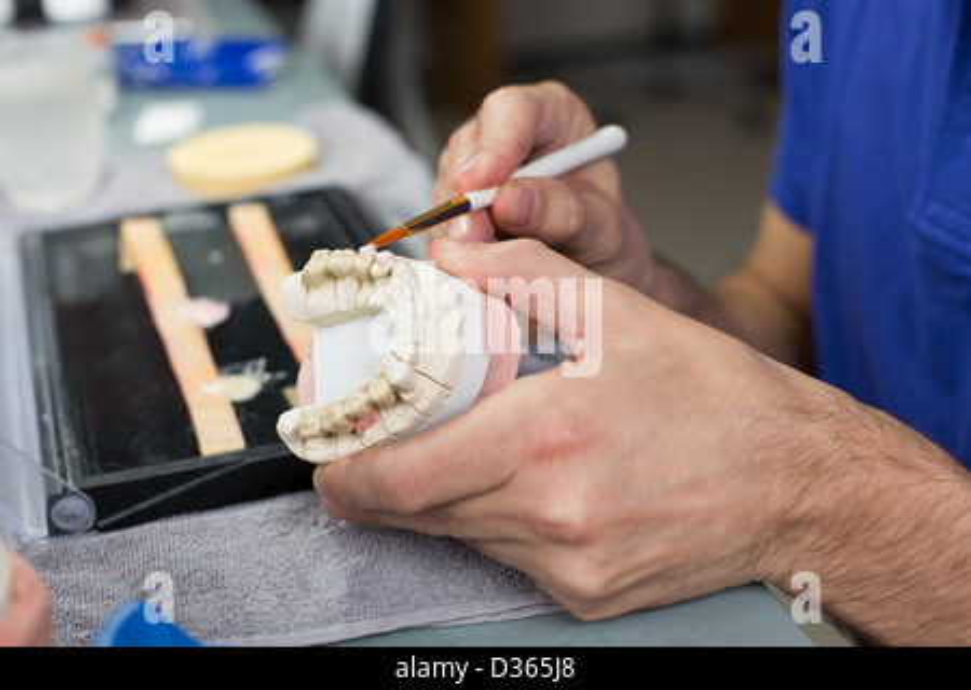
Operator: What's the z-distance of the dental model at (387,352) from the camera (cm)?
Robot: Roughly 53.4 cm.
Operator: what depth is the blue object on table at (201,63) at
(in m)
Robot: Looks like 1.125 m.
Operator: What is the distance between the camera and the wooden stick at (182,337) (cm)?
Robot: 68.1 cm, roughly.
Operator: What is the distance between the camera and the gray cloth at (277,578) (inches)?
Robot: It's roughly 22.3 in from the lens.
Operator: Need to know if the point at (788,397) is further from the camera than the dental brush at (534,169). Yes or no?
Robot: no
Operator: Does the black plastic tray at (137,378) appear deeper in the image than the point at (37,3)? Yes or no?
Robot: no
